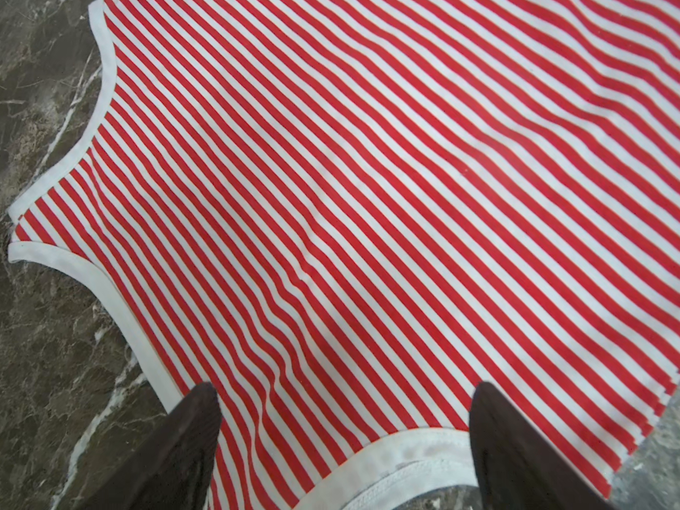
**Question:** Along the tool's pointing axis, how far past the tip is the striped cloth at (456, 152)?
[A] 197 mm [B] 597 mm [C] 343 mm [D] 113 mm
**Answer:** [D]

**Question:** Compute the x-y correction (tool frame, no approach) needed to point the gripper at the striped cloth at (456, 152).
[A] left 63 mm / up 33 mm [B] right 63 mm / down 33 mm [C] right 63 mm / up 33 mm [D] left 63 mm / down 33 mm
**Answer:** [C]

